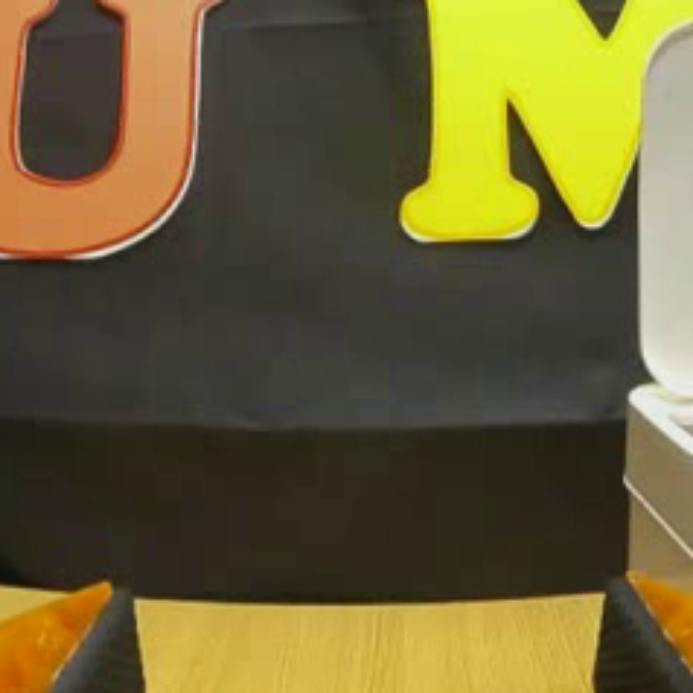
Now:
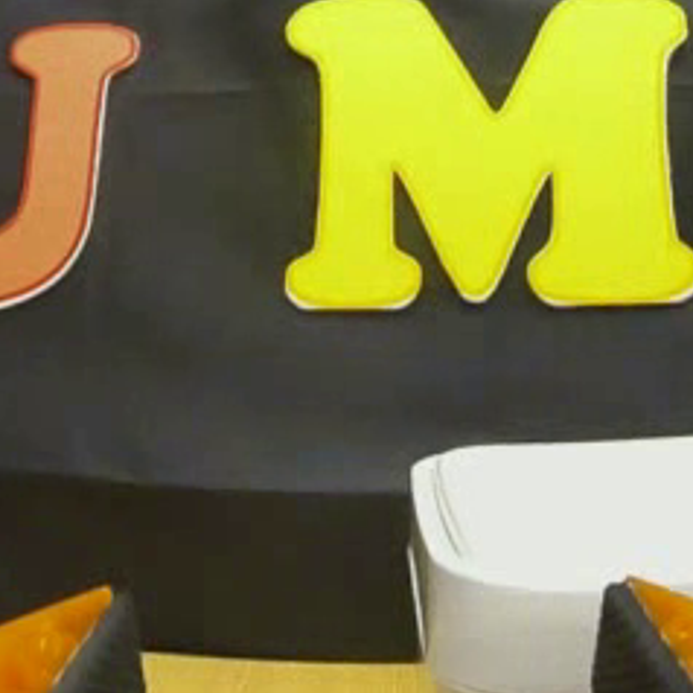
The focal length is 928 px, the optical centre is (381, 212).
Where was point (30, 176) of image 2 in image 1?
[126, 116]
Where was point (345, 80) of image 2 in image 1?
[452, 8]
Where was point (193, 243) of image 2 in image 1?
[302, 179]
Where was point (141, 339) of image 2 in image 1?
[253, 281]
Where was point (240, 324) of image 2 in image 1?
[355, 261]
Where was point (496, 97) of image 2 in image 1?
[605, 24]
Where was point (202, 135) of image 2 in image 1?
[305, 69]
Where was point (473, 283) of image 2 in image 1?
[589, 211]
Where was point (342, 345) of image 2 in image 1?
[462, 277]
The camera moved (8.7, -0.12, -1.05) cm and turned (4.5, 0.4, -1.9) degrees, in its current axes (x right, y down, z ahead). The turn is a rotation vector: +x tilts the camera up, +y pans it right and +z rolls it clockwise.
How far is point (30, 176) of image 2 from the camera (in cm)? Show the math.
In image 1: (126, 116)
Lens distortion: too large to triangulate
Depth ≈ 74.1 cm
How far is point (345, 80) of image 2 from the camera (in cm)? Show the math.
In image 1: (452, 8)
Lens distortion: too large to triangulate
Depth ≈ 75.2 cm
